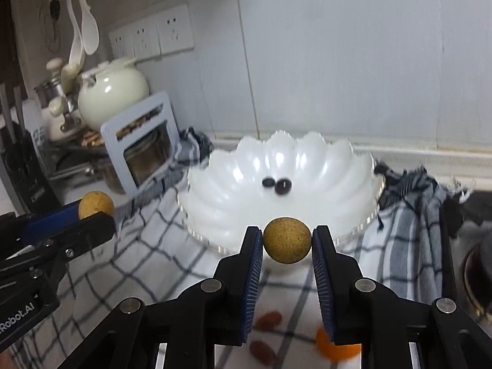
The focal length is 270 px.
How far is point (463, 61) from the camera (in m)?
0.35
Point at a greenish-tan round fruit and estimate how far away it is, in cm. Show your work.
Pixel: (286, 238)
Edges: (287, 217), (287, 264)
Apparent span = 264 - 217 = 47 px
Actual span ≈ 2.2 cm
Distance = focal length · actual span / apparent span = 270 · 2.2 / 47 = 12.6 cm
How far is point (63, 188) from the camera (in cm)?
54.4
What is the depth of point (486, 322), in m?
0.19
